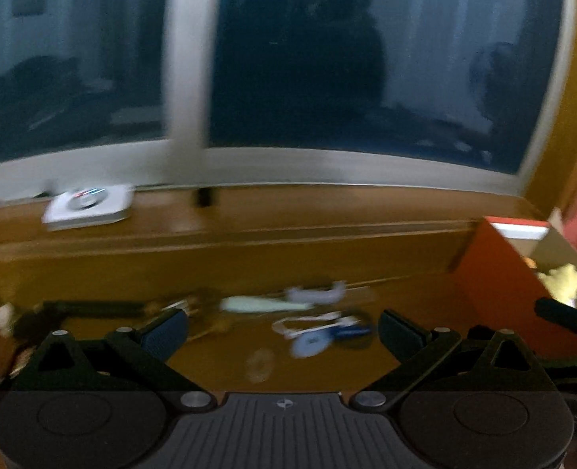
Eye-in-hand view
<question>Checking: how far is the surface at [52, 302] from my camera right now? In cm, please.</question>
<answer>25.6</answer>
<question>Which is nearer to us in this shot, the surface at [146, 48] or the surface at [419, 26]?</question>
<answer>surface at [146, 48]</answer>
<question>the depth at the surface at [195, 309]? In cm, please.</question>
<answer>28.6</answer>
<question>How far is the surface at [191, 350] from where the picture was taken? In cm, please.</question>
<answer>27.5</answer>
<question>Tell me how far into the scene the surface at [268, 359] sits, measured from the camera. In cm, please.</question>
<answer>28.0</answer>
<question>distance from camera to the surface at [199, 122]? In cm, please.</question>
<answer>29.9</answer>
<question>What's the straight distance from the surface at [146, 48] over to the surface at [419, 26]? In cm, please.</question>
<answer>33.6</answer>
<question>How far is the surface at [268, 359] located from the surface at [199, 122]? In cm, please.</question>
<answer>26.2</answer>
